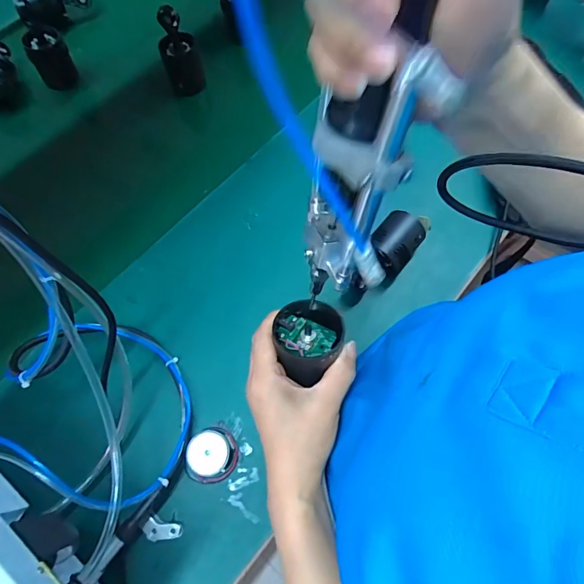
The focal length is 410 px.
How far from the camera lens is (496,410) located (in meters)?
0.163

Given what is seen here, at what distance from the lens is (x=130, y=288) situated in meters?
0.518

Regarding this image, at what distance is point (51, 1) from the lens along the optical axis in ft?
2.268

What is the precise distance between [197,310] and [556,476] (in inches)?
17.52

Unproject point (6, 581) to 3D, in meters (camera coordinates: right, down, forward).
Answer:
(-0.172, 0.174, 0.245)

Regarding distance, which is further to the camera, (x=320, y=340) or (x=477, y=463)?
(x=320, y=340)

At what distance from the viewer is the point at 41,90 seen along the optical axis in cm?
65.4

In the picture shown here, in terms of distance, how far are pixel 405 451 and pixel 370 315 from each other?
34.5cm

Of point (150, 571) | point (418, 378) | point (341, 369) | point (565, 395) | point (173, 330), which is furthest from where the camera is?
point (173, 330)

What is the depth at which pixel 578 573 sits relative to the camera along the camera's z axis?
11.7cm

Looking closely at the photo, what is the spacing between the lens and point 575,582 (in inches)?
4.54

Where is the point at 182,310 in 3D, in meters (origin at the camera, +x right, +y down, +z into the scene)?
(-0.140, 0.023, 0.520)

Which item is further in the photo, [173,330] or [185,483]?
[173,330]

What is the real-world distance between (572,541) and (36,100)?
820 mm

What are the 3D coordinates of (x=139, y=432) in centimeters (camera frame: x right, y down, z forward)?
(-17.3, 16.0, 46.2)

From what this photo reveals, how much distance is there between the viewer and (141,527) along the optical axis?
413 mm

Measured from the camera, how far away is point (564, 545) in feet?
0.404

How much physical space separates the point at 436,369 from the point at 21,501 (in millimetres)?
446

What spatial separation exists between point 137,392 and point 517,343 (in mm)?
425

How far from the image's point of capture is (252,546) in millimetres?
417

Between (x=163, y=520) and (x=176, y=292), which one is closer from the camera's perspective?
(x=163, y=520)

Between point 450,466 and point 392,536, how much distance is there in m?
0.035

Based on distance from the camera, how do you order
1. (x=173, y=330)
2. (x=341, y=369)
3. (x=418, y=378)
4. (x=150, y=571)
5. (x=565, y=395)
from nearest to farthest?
1. (x=565, y=395)
2. (x=418, y=378)
3. (x=341, y=369)
4. (x=150, y=571)
5. (x=173, y=330)
